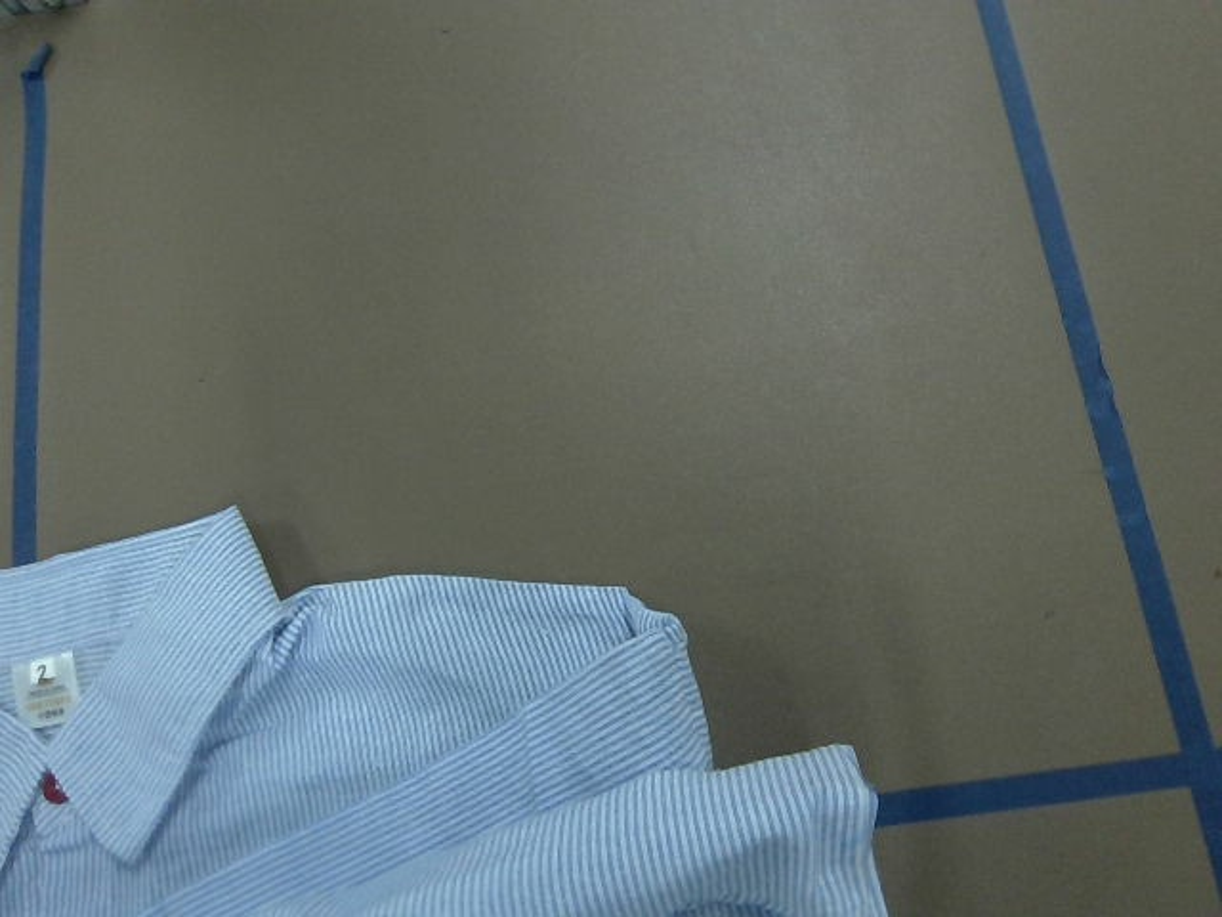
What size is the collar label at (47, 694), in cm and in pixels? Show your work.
Real size ≈ 2.5 cm
Endpoints: (40, 657), (53, 724)
Apparent size = √((53 - 40)² + (724 - 657)²) = 68 px
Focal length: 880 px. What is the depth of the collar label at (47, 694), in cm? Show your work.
Distance = focal length × real size / apparent size = 880 × 2.5 / 68 = 32.4 cm
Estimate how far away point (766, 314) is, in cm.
32.1
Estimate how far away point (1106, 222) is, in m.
0.314
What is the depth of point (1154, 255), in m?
0.309
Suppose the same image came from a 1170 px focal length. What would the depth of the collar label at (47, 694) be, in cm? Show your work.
Distance = focal length × real size / apparent size = 1170 × 2.5 / 68 = 43.0 cm
